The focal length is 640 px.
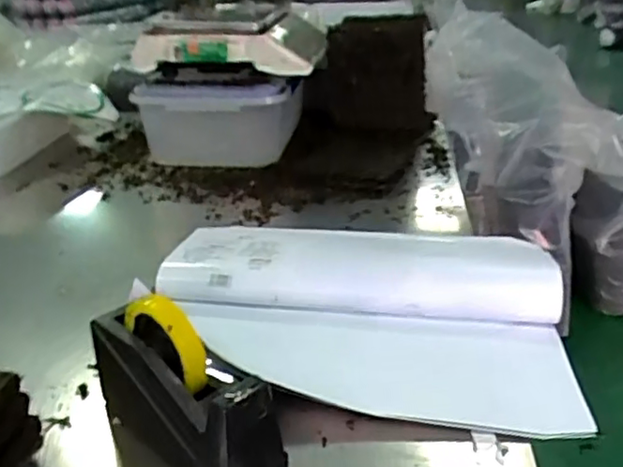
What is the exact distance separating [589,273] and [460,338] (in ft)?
3.864

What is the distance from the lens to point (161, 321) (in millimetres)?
533

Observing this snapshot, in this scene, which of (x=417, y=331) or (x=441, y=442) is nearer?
(x=441, y=442)

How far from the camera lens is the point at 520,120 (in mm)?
1578

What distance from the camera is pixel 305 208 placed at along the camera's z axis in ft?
3.372

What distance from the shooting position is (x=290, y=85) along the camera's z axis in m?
1.176

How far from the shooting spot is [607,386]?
4.956 feet

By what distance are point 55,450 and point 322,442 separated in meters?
0.239

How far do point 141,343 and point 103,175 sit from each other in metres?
0.726

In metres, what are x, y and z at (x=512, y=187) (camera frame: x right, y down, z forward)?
(0.483, -0.112, 1.538)

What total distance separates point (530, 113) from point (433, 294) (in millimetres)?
1001

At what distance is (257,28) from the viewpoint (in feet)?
3.746

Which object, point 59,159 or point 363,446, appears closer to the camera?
point 363,446

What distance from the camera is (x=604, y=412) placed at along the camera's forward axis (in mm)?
1449

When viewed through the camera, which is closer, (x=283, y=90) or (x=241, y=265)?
(x=241, y=265)

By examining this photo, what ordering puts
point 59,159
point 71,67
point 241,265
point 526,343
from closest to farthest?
point 526,343
point 241,265
point 59,159
point 71,67

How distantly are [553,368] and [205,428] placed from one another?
36.4 cm

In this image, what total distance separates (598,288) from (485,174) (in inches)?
18.28

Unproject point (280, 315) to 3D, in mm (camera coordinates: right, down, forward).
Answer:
(-37, 97, 753)

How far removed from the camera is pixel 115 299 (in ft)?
3.039

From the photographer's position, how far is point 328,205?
104.5cm

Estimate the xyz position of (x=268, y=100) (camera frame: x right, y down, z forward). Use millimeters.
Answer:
(-79, -245, 1179)

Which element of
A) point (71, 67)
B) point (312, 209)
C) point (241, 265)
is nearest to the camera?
point (241, 265)
